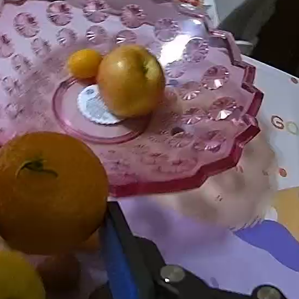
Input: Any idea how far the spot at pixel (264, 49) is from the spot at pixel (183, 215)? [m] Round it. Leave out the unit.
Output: 0.66
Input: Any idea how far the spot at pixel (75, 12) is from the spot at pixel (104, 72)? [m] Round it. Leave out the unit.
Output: 0.11
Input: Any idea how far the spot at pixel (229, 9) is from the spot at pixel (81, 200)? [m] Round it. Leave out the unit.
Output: 0.52
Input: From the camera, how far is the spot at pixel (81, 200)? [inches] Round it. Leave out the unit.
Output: 4
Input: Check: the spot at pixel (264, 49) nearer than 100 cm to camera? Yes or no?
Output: Yes
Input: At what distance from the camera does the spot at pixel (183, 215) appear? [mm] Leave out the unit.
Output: 278
